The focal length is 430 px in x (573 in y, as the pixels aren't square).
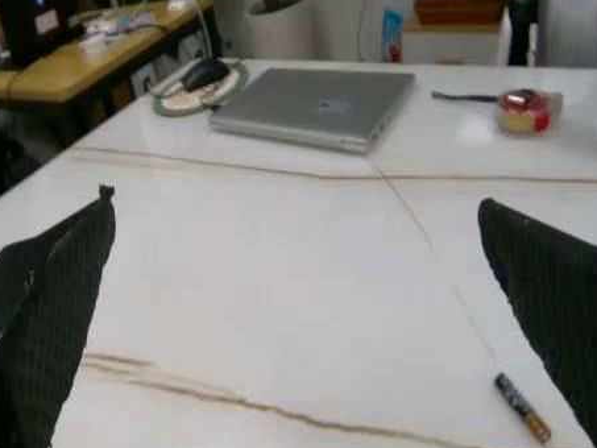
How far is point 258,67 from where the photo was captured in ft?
3.079

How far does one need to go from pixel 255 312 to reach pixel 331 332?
8.3 cm

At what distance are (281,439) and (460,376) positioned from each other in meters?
0.148

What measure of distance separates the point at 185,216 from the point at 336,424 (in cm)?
33.2

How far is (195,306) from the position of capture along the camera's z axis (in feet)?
1.521

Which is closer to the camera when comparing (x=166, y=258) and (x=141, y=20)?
(x=166, y=258)

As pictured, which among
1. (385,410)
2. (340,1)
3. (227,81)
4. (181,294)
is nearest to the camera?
(385,410)

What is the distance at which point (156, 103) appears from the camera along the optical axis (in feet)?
2.997

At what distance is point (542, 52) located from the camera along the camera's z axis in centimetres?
76.7

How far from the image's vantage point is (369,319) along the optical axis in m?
0.412

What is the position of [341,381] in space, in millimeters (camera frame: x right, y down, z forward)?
(36, 100, 371)

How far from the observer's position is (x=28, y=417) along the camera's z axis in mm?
75

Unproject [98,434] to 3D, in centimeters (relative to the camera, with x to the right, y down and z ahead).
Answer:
(-18.3, 14.4, 37.5)

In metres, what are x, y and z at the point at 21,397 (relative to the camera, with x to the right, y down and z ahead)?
(-0.050, 0.024, 0.073)

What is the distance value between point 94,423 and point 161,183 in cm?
34.0

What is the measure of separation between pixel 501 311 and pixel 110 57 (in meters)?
1.391

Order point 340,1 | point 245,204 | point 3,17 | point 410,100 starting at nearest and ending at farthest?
point 245,204, point 410,100, point 3,17, point 340,1

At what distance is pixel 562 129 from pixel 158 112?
2.291 feet

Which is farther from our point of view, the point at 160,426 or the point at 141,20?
the point at 141,20

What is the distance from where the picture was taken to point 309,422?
0.351 m

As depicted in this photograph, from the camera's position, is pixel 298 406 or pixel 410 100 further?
pixel 410 100

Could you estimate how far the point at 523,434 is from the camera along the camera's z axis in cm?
32.0

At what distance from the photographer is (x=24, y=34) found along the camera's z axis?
156.0 centimetres
